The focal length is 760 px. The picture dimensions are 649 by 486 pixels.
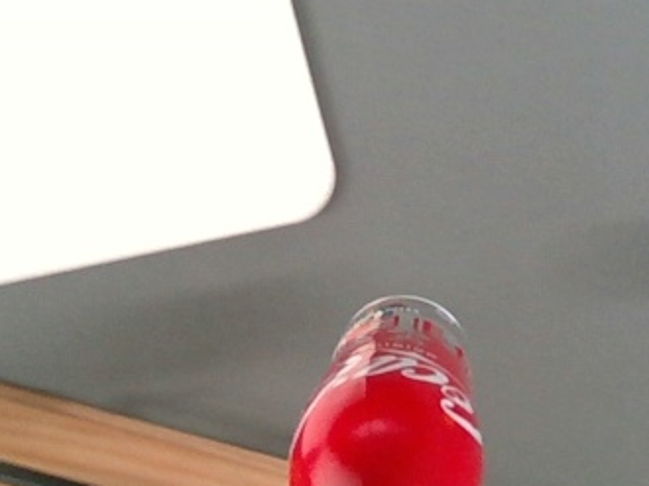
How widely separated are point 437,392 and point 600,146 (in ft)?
1.133

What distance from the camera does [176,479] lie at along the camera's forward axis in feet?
1.742

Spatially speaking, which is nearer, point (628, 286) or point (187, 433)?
point (628, 286)

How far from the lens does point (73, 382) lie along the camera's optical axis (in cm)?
57.9

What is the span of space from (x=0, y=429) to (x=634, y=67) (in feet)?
1.593

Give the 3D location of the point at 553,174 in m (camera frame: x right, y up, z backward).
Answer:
(0.152, 0.045, -0.492)

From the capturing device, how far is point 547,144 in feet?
1.597

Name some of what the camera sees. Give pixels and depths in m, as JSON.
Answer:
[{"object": "bottle", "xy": [386, 433], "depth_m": 0.173}]

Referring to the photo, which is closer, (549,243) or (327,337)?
(549,243)

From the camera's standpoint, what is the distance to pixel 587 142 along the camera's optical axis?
0.484 metres

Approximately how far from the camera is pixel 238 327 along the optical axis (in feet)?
1.809

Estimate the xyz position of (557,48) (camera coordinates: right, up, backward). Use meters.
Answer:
(0.145, 0.121, -0.467)

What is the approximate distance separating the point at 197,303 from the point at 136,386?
86 mm

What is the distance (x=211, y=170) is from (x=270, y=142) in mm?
44

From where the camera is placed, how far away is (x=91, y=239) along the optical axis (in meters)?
0.537

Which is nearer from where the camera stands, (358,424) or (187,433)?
(358,424)

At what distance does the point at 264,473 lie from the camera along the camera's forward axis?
0.559 meters

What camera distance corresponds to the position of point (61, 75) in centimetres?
50.3
